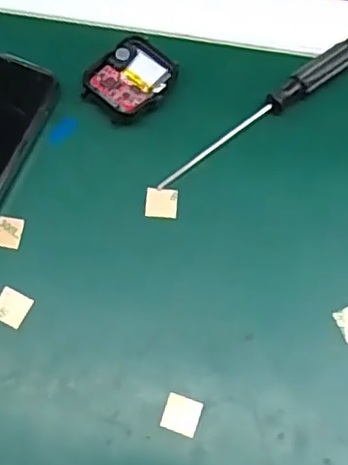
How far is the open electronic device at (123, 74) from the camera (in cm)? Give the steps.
Edge pixels: (166, 55), (112, 122)
Actual span: about 4.5 cm
Apparent span = sqrt((166 - 112)^2 + (122 - 55)^2) = 86 px
Focal length: about 610 px
Depth = focal length * actual span / apparent span = 610 * 4.5 / 86 = 31.9 cm
